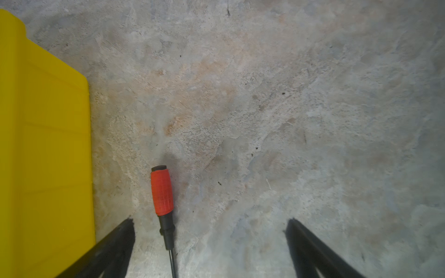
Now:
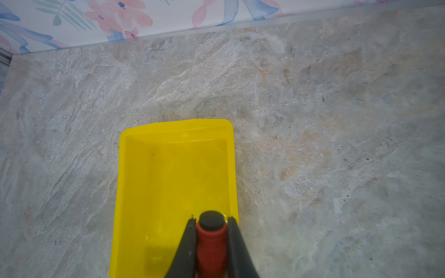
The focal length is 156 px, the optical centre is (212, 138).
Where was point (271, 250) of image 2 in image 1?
[149, 242]
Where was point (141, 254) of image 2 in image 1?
out of view
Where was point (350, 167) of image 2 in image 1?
[260, 108]
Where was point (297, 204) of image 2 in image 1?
[188, 168]
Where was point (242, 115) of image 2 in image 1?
[111, 41]
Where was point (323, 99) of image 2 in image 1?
[228, 13]
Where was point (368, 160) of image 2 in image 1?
[283, 95]
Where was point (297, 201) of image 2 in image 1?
[189, 164]
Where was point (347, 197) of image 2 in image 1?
[256, 149]
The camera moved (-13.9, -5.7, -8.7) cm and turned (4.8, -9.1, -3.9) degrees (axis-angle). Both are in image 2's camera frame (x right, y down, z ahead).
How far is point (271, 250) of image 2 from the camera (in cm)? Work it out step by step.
In image 1: (149, 242)
Lens distortion: small, but non-square pixels can throw off triangulation
Depth ≈ 24.6 cm
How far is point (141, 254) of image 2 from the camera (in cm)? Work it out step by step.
In image 1: out of view, so can't triangulate
Depth ≈ 26.7 cm
